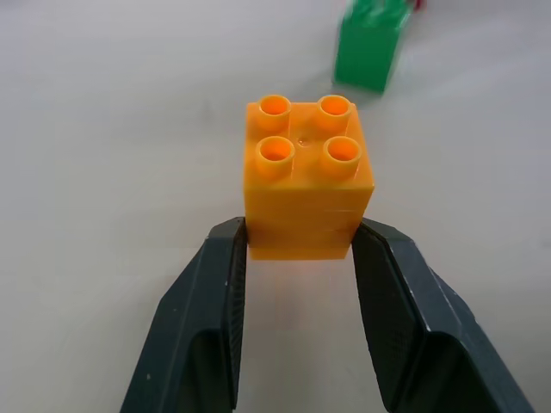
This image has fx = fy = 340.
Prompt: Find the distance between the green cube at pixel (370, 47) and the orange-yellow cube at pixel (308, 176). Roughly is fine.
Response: The actual distance between the green cube at pixel (370, 47) and the orange-yellow cube at pixel (308, 176) is close to 13 cm.

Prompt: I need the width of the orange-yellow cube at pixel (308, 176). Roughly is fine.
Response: Width-wise, the orange-yellow cube at pixel (308, 176) comes in at 3 cm.

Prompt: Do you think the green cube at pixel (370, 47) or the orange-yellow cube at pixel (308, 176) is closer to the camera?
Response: Of the green cube at pixel (370, 47) and the orange-yellow cube at pixel (308, 176), the one in front from the camera's view is the orange-yellow cube.

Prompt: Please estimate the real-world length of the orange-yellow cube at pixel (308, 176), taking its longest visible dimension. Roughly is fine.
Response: The maximum extent of the orange-yellow cube at pixel (308, 176) is roughly 5 cm.

